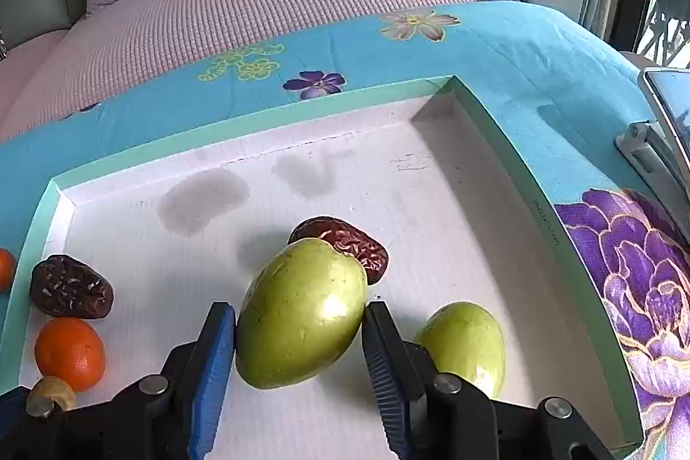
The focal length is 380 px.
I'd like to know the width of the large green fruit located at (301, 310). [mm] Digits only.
35
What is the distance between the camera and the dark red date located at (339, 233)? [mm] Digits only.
166
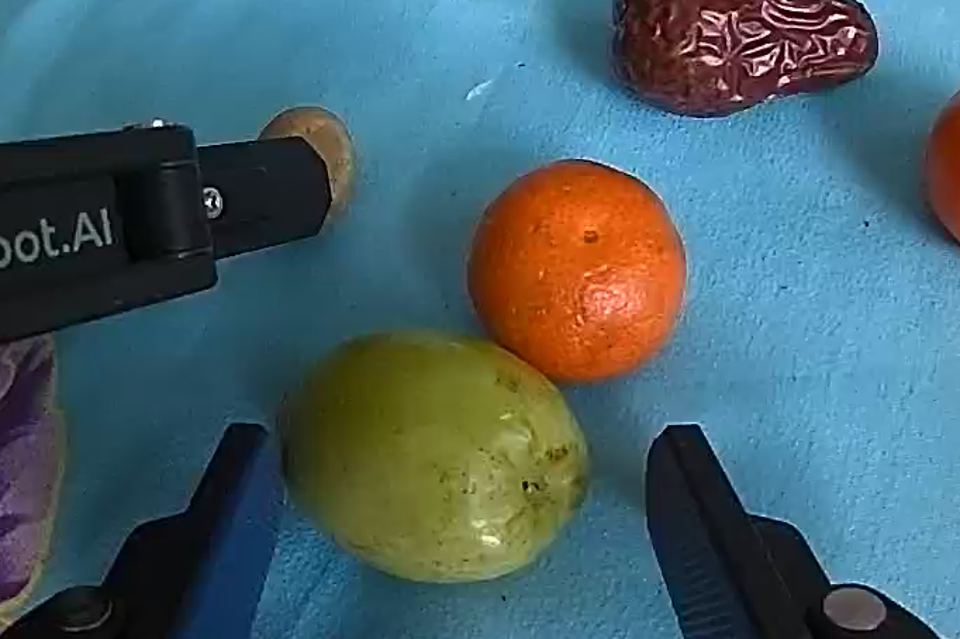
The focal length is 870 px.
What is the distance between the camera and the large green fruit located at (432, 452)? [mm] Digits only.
110
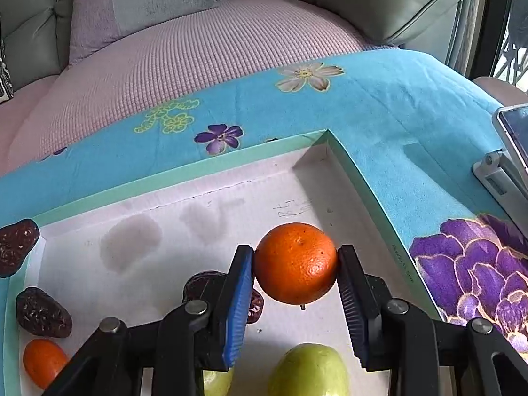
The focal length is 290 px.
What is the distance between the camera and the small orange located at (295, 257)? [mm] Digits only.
108
